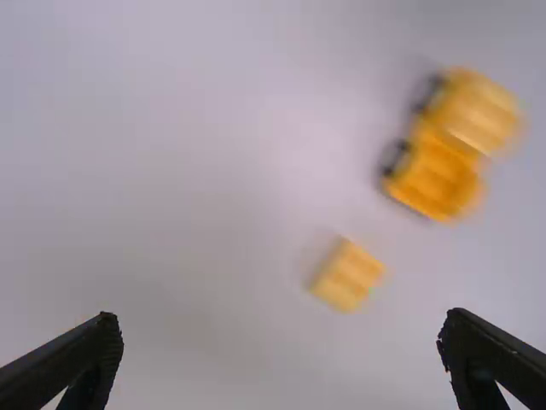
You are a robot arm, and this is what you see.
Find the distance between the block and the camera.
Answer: 22.9 cm
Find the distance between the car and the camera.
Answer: 21.6 cm
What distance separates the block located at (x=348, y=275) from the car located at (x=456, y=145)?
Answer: 11.1 cm
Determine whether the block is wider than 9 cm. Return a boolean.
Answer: false
